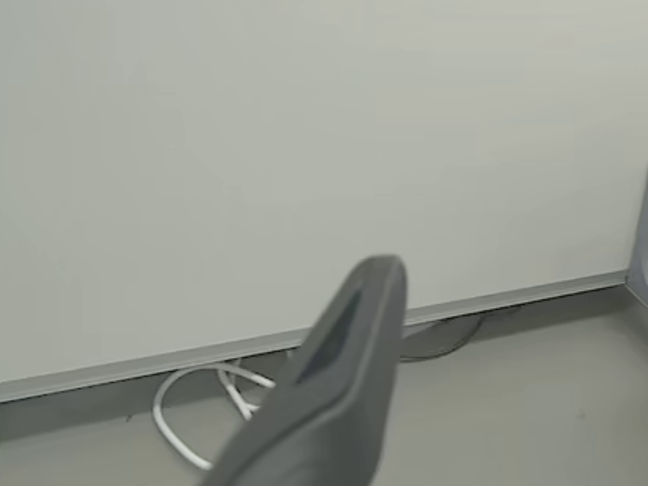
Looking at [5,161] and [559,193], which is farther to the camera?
[559,193]

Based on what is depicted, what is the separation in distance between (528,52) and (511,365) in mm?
352

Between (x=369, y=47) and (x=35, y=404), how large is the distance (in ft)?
1.577

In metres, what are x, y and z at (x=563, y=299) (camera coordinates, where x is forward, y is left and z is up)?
(0.931, -0.295, -0.073)

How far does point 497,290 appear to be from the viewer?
819 mm

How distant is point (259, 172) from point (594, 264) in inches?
15.23

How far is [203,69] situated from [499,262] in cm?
34.8

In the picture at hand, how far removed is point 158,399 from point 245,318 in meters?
0.131

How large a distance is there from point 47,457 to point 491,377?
41.5 cm

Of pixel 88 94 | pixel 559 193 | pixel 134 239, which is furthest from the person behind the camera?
pixel 559 193

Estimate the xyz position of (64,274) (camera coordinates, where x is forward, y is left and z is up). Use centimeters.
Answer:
(71.2, 20.0, -2.5)

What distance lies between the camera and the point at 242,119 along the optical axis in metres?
0.668

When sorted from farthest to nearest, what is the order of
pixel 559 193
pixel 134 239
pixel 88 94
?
pixel 559 193, pixel 134 239, pixel 88 94

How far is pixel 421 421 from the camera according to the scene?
0.779 m

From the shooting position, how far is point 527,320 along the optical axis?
90.3 cm

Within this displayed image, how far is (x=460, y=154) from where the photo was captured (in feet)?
2.365

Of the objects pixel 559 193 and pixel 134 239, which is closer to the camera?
pixel 134 239

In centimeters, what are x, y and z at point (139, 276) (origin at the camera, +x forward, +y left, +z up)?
(72.6, 14.7, -2.8)

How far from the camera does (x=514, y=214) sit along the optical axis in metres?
0.770

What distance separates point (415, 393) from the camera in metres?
0.810

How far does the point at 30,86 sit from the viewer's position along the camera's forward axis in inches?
24.69

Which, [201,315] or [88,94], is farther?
[201,315]

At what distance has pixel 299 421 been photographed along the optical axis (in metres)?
0.083
